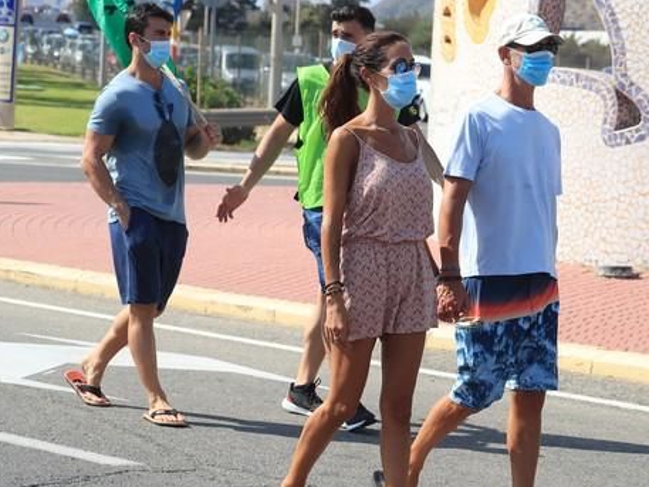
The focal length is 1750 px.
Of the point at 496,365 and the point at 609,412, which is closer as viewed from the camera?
the point at 496,365

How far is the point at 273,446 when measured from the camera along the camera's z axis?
324 inches

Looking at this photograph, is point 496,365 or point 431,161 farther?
point 431,161

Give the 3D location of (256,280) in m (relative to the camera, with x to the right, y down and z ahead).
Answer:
(-0.54, 0.29, 13.86)

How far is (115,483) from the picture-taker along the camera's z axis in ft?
24.0

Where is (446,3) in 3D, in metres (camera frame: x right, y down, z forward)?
(1.13, -2.22, 16.20)

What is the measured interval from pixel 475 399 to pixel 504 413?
289 centimetres

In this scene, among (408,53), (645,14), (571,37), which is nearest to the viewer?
(408,53)

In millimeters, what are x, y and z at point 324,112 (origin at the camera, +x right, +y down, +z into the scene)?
(0, -506, 6800)

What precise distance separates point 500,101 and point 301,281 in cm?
733

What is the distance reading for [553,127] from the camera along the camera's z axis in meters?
6.70

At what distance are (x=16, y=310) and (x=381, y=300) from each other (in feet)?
21.6

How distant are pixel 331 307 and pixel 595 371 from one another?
4747mm

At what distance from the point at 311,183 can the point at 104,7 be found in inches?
65.1

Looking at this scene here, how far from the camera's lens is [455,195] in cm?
648

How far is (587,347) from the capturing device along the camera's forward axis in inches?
442

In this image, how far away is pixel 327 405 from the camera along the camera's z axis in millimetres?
6428

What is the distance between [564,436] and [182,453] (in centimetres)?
203

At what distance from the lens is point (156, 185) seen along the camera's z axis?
856 cm

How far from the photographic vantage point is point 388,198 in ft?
20.8

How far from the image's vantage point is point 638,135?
14.8 meters

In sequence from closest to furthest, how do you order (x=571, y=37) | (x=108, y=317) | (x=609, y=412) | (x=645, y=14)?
(x=609, y=412) < (x=108, y=317) < (x=645, y=14) < (x=571, y=37)

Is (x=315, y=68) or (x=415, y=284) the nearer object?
(x=415, y=284)
